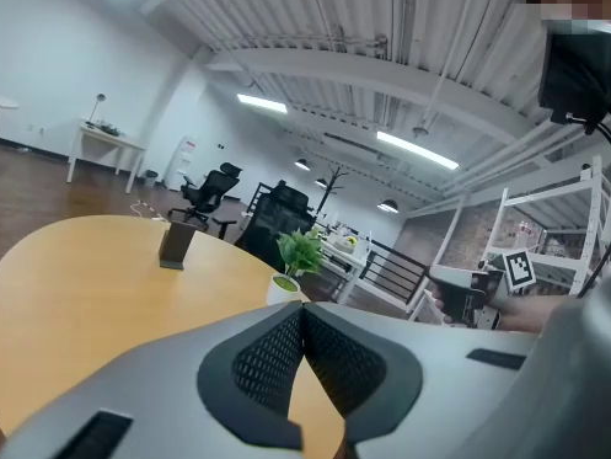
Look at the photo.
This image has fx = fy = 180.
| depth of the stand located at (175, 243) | 52.5 centimeters |
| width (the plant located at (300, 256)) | 13.4 centimeters |
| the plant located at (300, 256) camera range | 58.7 centimeters |
